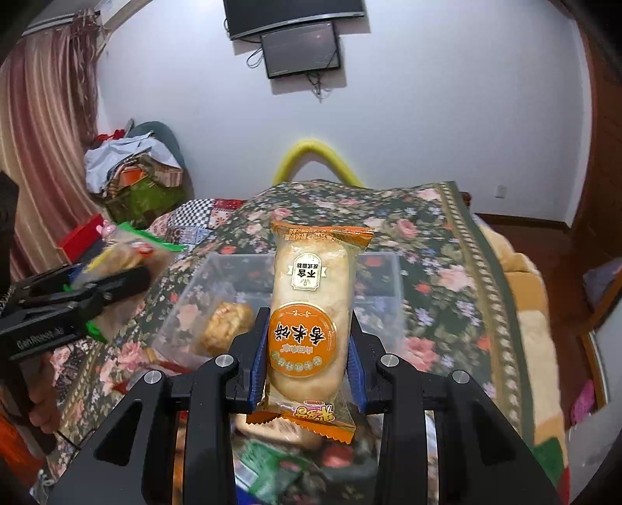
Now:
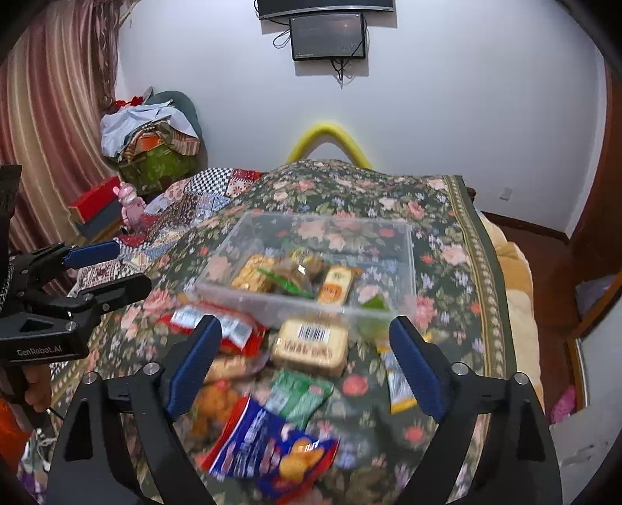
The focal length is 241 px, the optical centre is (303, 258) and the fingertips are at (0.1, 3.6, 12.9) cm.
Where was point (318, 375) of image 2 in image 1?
[293, 447]
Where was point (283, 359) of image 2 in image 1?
[248, 432]
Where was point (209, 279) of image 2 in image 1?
[180, 330]
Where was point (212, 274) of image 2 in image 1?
[183, 324]
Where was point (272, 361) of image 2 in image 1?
[240, 431]
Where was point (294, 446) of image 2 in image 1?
out of view
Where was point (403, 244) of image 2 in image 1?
[392, 275]
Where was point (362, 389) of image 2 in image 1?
[347, 461]
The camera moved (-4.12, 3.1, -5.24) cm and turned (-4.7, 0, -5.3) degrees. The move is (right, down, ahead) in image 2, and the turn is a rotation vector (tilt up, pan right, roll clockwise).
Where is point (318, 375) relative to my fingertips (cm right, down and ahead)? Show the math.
Match in image 1: (293, 447)
Lens distortion: too large to triangulate
Depth ~ 23.2 cm
Right of the camera ~ 1.6 cm
Down from the camera ~ 12.3 cm
Offset = (right, down, depth) - fingertips = (1.6, 12.3, 23.2) - (0.1, 3.6, 12.9) = (1.5, 8.7, 10.3) cm
Between the fingers? no
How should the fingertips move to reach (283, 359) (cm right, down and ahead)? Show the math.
Match in image 1: (248, 432)
Lens distortion: too large to triangulate
Depth ~ 23.4 cm
Right of the camera ~ -2.2 cm
Down from the camera ~ 10.6 cm
Offset = (right, down, depth) - fingertips = (-2.2, 10.6, 23.4) - (0.1, 3.6, 12.9) = (-2.3, 7.0, 10.5) cm
Between the fingers? no
